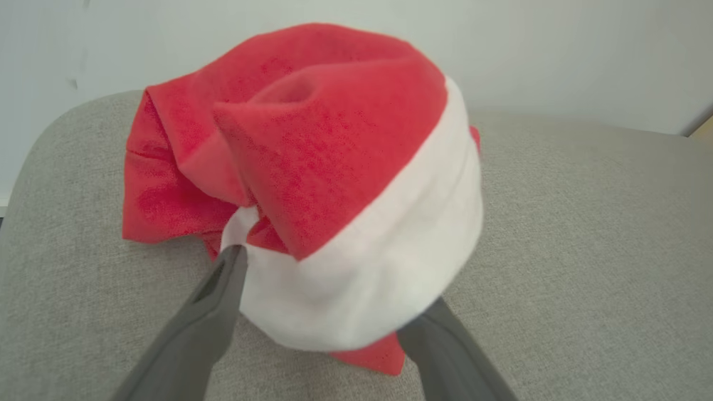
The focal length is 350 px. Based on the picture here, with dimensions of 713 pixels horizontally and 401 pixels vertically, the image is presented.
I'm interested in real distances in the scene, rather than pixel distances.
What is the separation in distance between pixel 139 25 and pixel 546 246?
1.369 feet

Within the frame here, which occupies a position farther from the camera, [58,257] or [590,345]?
[590,345]

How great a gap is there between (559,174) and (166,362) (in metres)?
0.280

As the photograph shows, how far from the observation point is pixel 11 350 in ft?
0.347

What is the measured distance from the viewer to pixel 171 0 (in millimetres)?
344

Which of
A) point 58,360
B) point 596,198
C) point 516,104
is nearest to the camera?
point 58,360

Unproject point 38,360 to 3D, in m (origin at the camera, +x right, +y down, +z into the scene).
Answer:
(-0.117, 0.058, 0.105)

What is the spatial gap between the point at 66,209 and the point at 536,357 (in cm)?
22.8

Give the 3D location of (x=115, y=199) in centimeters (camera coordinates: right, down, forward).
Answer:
(-11.5, -0.1, 15.4)

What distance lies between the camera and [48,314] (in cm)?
11.7

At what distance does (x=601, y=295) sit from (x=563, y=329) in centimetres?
4.2

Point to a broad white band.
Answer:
(369, 261)

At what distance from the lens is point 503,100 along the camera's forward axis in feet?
1.843

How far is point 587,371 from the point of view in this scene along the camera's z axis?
0.147 meters

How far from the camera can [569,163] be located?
283 mm

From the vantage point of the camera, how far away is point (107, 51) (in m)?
0.355

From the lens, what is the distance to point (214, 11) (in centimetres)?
36.4

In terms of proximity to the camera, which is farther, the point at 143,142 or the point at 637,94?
the point at 637,94
